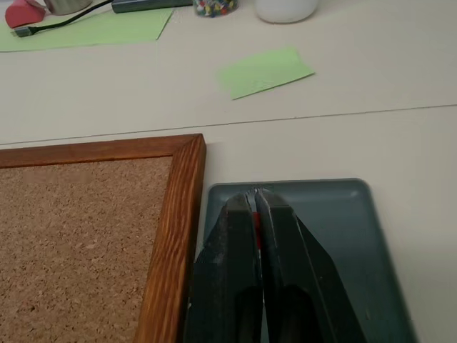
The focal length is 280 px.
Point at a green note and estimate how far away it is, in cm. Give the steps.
Location: (265, 71)
Opposite edges: (221, 84), (300, 59)
Span in pixels = √((300 − 221)² + (84 − 59)²) = 83 px
Actual span ≈ 8.2 cm
Depth = focal length × actual span / span in pixels = 280 × 8.2 / 83 = 27.7 cm
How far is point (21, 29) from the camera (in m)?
0.399
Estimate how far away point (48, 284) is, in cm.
14.3
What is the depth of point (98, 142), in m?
0.208
